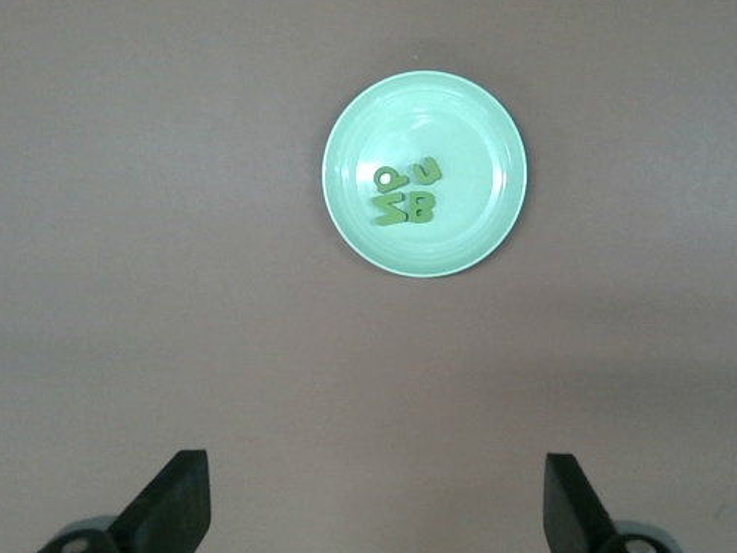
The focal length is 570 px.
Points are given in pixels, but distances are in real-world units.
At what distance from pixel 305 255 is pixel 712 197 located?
41.8cm

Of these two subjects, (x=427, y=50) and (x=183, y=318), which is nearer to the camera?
(x=427, y=50)

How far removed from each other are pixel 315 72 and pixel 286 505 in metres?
0.460

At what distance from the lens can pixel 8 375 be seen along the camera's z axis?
651 mm

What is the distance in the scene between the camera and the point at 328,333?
0.605 metres

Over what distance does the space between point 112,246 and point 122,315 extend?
0.074 metres

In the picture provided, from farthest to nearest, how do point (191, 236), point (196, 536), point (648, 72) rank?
1. point (191, 236)
2. point (648, 72)
3. point (196, 536)

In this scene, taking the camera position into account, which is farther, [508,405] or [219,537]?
[219,537]

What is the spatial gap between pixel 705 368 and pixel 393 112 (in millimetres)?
414

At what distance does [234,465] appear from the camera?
63.2 centimetres

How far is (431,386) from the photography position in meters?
0.598

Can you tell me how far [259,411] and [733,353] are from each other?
50.0 centimetres

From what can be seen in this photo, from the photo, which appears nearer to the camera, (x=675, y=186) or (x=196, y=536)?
(x=196, y=536)

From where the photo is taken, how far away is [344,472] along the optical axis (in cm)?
61.9

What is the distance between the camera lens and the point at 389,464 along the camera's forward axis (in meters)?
0.612

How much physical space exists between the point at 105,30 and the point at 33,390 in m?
0.393

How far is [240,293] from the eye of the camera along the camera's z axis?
61.2 centimetres

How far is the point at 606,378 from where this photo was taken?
57.6cm

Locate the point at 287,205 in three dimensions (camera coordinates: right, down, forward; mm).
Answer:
(-83, -74, 597)

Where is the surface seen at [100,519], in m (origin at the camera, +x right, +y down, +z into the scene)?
(-0.284, 0.259, 0.629)

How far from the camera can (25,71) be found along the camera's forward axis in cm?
61.4

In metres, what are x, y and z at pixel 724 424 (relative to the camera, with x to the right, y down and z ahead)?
(0.371, 0.155, 0.566)

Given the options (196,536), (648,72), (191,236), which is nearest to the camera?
(196,536)
